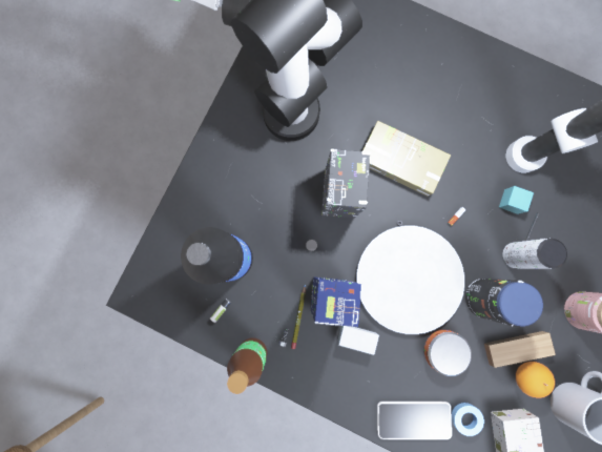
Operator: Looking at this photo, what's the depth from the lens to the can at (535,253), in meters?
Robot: 0.77 m
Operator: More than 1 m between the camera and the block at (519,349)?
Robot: No
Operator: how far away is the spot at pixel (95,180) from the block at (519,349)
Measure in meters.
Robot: 1.49 m
